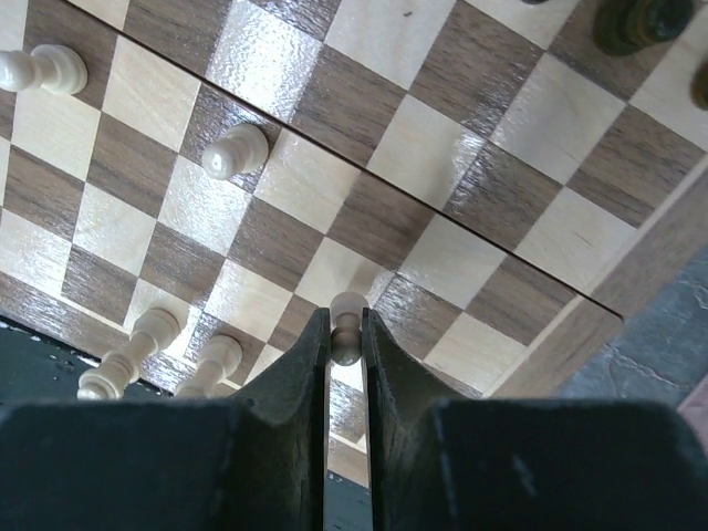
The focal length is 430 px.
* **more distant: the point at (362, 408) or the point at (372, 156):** the point at (362, 408)
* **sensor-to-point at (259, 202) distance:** 16 cm
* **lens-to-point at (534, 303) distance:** 16 cm
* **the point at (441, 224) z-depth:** 16 cm
